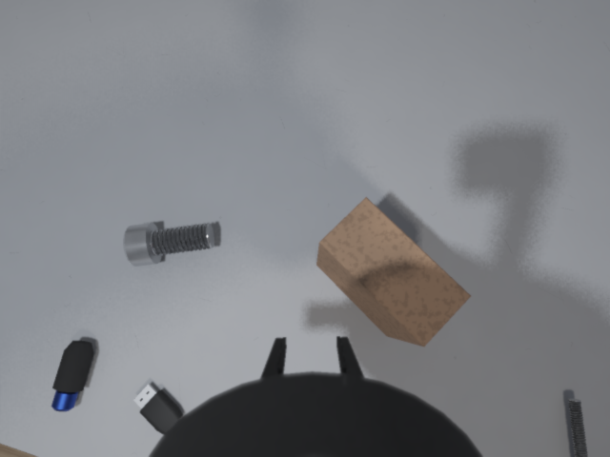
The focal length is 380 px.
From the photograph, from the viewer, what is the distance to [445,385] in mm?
276

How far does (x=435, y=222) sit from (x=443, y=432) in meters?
0.257

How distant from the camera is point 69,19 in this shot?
0.348m

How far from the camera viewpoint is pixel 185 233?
27.9cm

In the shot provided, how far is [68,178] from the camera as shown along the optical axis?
12.38 inches

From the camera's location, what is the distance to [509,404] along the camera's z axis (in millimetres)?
272

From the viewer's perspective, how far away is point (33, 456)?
0.882ft

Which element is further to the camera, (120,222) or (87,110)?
(87,110)

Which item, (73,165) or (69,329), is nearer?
(69,329)

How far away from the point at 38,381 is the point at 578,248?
41.7cm

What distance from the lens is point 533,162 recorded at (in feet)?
1.025

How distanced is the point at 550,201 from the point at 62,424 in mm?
403

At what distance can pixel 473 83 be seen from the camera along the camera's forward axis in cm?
32.9

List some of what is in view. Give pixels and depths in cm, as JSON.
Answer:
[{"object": "bolt", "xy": [158, 243], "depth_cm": 27.6}, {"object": "box", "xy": [389, 276], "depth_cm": 19.7}, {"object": "plug", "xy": [158, 408], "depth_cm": 26.5}]

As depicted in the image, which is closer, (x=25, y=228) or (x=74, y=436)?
(x=74, y=436)

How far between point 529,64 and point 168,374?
1.276ft

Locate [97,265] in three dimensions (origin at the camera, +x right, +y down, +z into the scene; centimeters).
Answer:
(-16.1, 2.9, 29.8)

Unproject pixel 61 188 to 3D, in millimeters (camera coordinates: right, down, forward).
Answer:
(-198, -32, 312)
